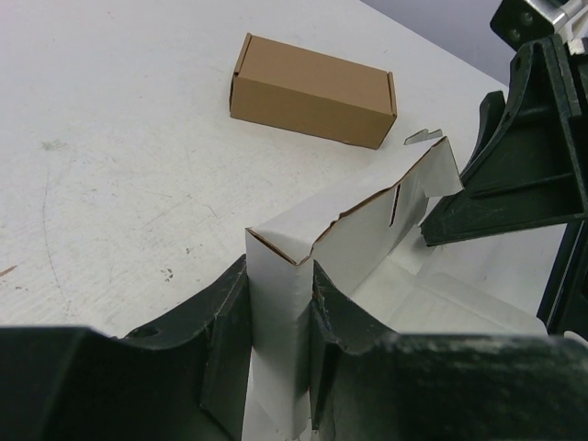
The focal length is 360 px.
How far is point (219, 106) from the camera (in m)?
0.417
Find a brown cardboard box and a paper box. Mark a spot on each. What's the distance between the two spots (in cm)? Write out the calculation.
Brown cardboard box: at (288, 87), depth: about 37.8 cm
Paper box: at (347, 229), depth: about 17.5 cm
Gap in the image plane: about 14.9 cm
Depth gap = 37.8 - 17.5 = 20.3 cm
Total distance = sqrt(gap in the image plane^2 + depth gap^2) = sqrt(14.9^2 + 20.3^2) = 25.2 cm
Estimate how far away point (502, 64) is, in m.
0.651
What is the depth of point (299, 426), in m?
0.131
